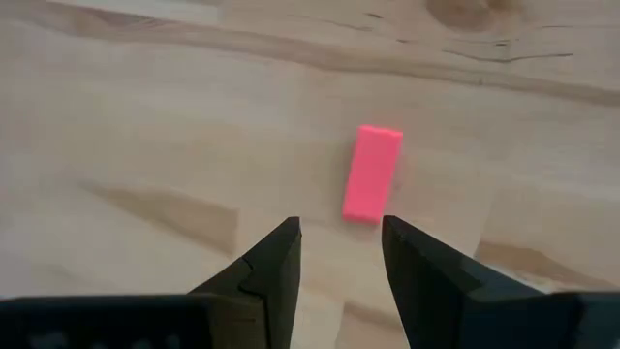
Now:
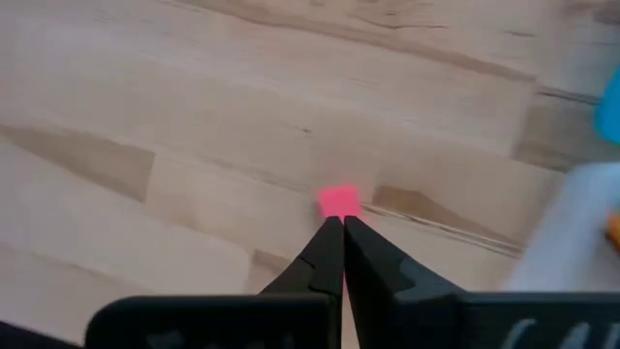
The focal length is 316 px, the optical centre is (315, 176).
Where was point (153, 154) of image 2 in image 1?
[236, 212]
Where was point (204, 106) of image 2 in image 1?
[283, 163]
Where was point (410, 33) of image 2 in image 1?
[527, 67]
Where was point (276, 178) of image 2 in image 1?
[365, 234]
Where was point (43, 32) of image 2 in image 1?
[116, 97]
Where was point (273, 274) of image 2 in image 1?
[365, 322]
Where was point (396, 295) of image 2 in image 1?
on the gripper
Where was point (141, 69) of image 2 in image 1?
[214, 127]
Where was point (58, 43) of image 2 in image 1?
[131, 106]
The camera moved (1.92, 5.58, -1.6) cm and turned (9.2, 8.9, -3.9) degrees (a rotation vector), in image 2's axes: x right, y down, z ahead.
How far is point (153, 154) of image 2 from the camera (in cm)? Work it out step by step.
Same point in image 1: (236, 212)
Lens distortion: small
Without the rotation = (236, 212) rotated by (-9.2, -8.9, 3.9) degrees = (173, 261)
Disparity in y = 261 - 154 = 107 px
Pixels from centre = 261 - 176 = 85 px
Depth = (focal length * move down - pixels from centre * move ahead) / disparity = (316 * 5.58 - 85 * (-1.6)) / 107 = (1763.28 - (-136)) / 107 = 1899.28 / 107 = 17.8 cm
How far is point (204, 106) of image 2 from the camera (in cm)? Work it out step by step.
Same point in image 1: (283, 163)
Lens distortion: small
Without the rotation = (283, 163) rotated by (-9.2, -8.9, 3.9) degrees = (231, 210)
Disparity in y = 210 - 106 = 104 px
Pixels from centre = 210 - 176 = 34 px
Depth = (focal length * move down - pixels from centre * move ahead) / disparity = (316 * 5.58 - 34 * (-1.6)) / 104 = (1763.28 - (-54.4)) / 104 = 1817.68 / 104 = 17.5 cm
